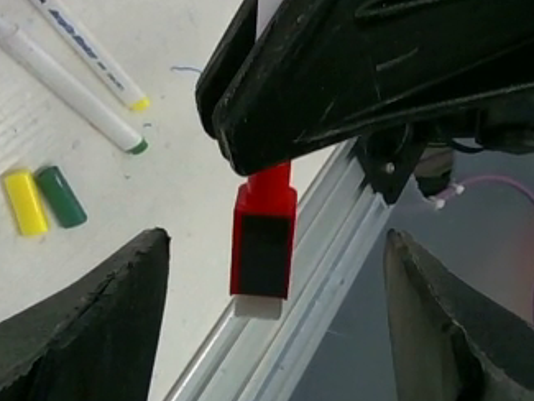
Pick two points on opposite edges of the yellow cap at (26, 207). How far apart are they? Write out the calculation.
Real size ≈ 3.3 cm
Edge pixels: (15, 170), (35, 236)
Size in the image = √((35 − 15)² + (236 − 170)²) = 69 px
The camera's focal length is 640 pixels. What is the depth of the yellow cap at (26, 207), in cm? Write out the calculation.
Depth = focal length × real size / size in the image = 640 × 3.3 / 69 = 30.6 cm
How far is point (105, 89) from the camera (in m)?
0.342
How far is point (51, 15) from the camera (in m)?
0.314
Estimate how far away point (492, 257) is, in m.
0.738
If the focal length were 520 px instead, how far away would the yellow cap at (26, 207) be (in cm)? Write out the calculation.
Depth = focal length × real size / size in the image = 520 × 3.3 / 69 = 24.9 cm
